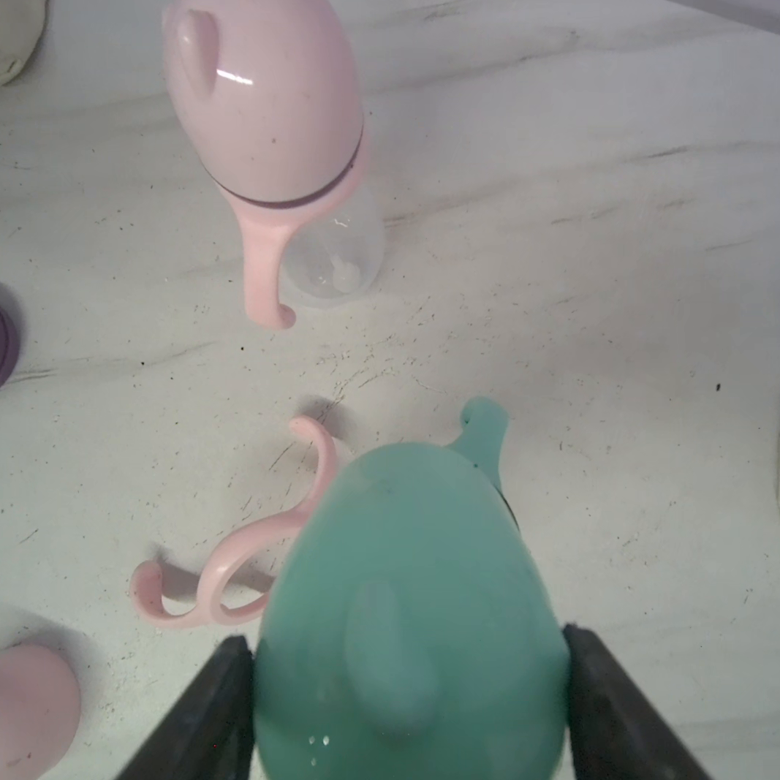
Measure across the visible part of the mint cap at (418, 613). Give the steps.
Real size ≈ 5.4 cm
Endpoints: (264, 613), (553, 613)
Size in pixels = 553 - 264 = 289 px
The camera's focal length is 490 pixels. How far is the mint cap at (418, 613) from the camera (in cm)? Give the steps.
Depth = focal length · real size / size in pixels = 490 · 5.4 / 289 = 9.2 cm
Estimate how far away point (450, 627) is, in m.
0.08
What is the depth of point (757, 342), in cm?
32.2
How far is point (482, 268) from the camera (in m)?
0.33
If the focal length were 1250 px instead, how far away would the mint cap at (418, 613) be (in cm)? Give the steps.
Depth = focal length · real size / size in pixels = 1250 · 5.4 / 289 = 23.4 cm
